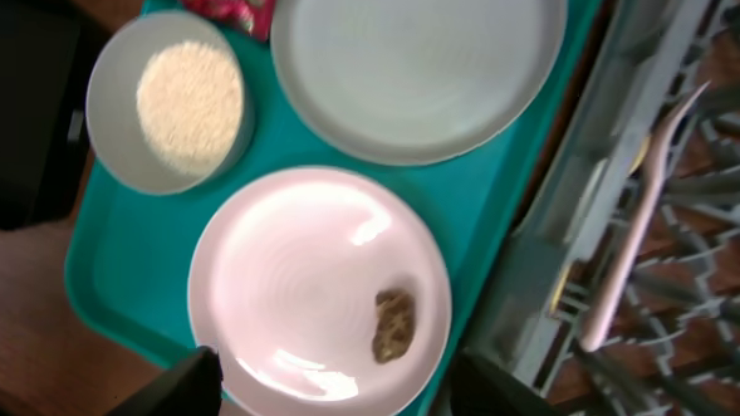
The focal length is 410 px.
What's the distance to the yellow utensil near [640, 223] from the camera position? Round it. Say it as you would aloud.
twenty-one centimetres
If you want to line up with the yellow utensil near [640, 223], is it a left or a right move?
right
